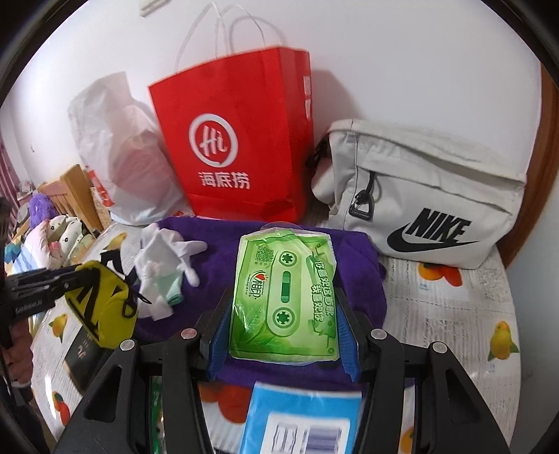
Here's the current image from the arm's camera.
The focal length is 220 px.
Can you confirm whether the green tissue pack is narrower than 10 cm?
=> yes
With the grey Nike bag near (419, 199) as the reference, is the green tissue pack to its left or right in the image?
=> left
From the grey Nike bag near (419, 199), in which camera directions and by how much does the purple towel near (217, 265) lie? Left/right, up/down, forward/back please. Roughly is fine.
=> 27 cm left, 9 cm down, 9 cm forward
